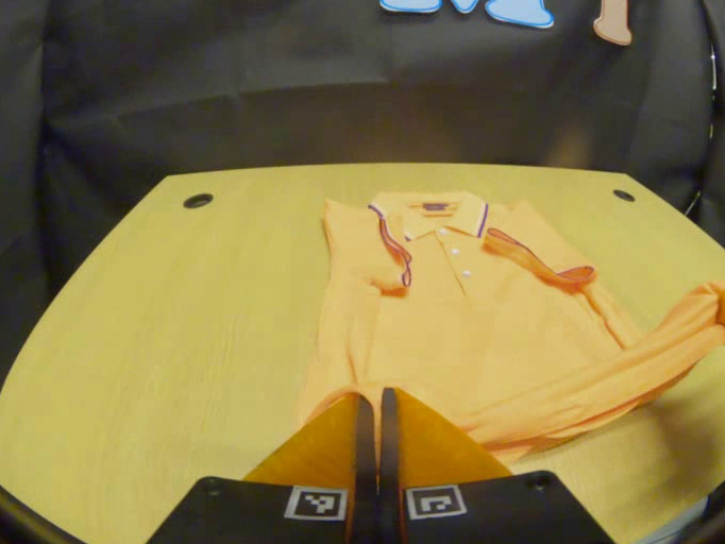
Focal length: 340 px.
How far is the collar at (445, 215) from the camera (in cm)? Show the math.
Real size ≈ 15.5 cm
Endpoints: (382, 216), (486, 215)
Size in the image = √((486 - 382)² + (216 - 215)²) = 104 px
Depth = focal length · real size / size in the image = 340 · 15.5 / 104 = 50.7 cm
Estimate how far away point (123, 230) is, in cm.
48.3
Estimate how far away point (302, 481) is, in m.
0.07
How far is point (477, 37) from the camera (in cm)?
53.7
